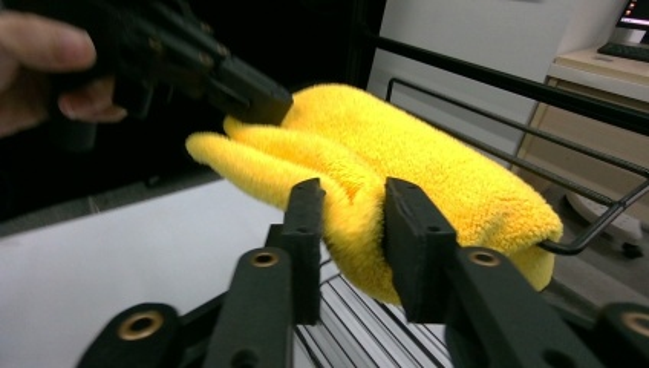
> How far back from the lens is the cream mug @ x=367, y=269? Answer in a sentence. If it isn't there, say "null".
null
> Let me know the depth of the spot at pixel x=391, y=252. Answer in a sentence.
I'd estimate 0.094 m.
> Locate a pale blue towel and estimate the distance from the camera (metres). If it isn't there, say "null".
null
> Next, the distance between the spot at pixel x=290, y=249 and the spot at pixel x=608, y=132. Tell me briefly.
approx 1.408 m
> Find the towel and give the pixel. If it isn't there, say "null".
x=414, y=170
